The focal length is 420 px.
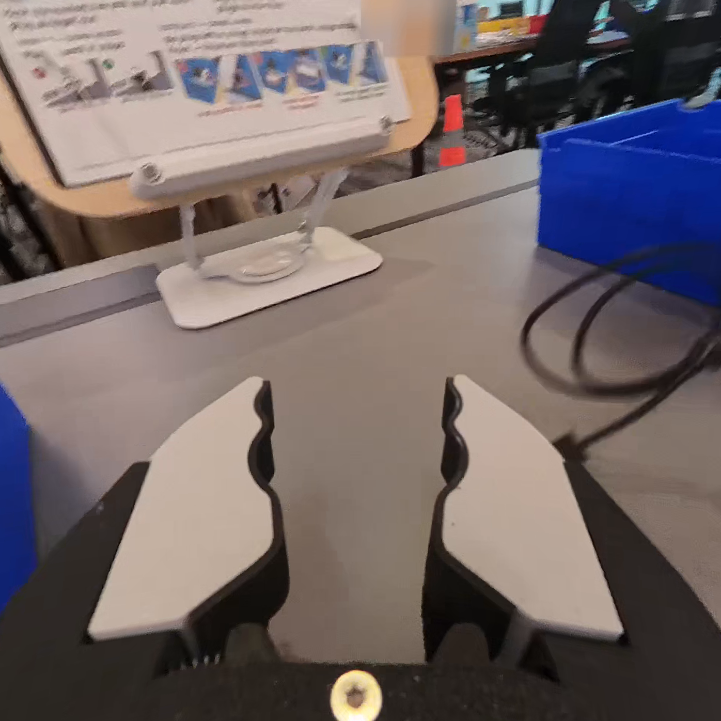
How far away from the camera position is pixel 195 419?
0.102 meters

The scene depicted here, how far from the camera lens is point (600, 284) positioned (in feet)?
1.271

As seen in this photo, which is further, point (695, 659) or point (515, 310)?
point (515, 310)

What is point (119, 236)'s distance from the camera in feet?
4.690

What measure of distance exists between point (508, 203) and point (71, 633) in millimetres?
638

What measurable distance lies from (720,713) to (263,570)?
64mm

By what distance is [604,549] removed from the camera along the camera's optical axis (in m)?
0.068

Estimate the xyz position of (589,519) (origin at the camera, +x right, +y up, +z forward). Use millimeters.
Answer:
(42, -30, 74)

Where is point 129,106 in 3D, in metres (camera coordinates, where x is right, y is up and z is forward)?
(-0.158, 0.171, 0.311)

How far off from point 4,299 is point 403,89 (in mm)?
491

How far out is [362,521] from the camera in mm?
210

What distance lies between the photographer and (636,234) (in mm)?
370

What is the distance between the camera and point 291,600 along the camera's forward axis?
0.180m

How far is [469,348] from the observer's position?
32.7 centimetres

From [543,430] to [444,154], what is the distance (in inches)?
70.64

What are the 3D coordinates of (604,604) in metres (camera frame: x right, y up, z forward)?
(0.037, -0.037, 0.059)

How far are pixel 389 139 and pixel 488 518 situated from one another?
1.225 feet

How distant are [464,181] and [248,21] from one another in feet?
1.430

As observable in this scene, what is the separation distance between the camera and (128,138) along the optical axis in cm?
31.0
